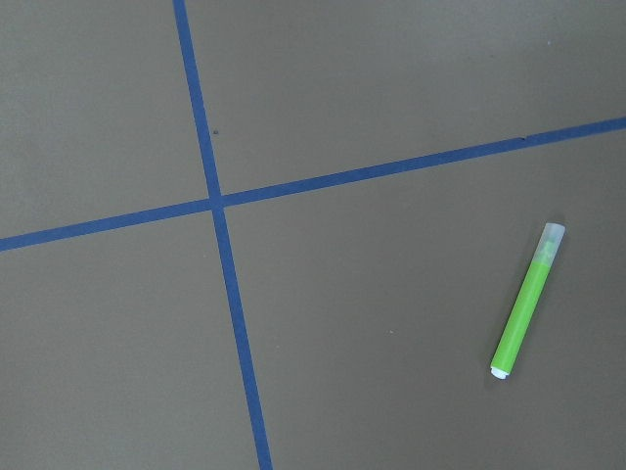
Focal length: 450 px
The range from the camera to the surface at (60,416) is 14 inches.
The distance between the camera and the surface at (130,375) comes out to 15 inches.
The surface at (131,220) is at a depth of 15 inches.
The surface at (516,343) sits 14 inches from the camera.
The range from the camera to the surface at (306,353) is 15 inches.
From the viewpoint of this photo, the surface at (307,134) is 15 inches away.
